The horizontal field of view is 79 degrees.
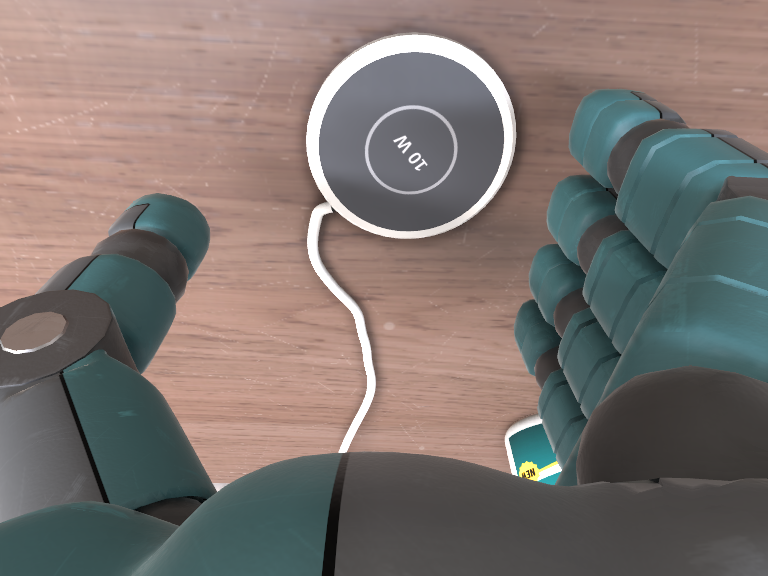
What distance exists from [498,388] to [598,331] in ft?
0.723

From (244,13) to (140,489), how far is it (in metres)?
0.189

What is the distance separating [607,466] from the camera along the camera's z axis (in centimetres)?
5.1

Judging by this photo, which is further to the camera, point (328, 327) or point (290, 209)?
point (328, 327)

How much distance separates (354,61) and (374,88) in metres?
0.014

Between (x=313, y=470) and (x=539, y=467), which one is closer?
(x=313, y=470)

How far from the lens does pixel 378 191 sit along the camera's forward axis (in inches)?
9.23

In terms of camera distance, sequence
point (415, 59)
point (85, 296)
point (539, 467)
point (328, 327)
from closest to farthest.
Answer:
point (85, 296) < point (415, 59) < point (328, 327) < point (539, 467)

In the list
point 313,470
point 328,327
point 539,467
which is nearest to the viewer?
point 313,470

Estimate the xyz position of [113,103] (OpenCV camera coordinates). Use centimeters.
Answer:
(-12.6, -8.6, 21.6)

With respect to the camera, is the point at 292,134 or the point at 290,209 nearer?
the point at 292,134

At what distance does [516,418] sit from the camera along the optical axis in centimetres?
37.3

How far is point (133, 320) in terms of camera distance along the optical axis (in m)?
0.121

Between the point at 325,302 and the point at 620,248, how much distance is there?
0.648 ft

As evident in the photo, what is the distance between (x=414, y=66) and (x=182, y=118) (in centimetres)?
11.2

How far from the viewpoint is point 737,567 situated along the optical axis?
33 millimetres

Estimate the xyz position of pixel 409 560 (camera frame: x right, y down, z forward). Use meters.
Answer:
(0.002, 0.016, 0.028)

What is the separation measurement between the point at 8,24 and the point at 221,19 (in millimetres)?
90

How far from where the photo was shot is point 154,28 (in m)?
0.197

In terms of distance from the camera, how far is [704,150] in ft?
0.328

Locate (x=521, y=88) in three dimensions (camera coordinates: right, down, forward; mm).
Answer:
(63, -92, 213)

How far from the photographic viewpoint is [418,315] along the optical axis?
0.302m

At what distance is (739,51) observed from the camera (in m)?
0.204
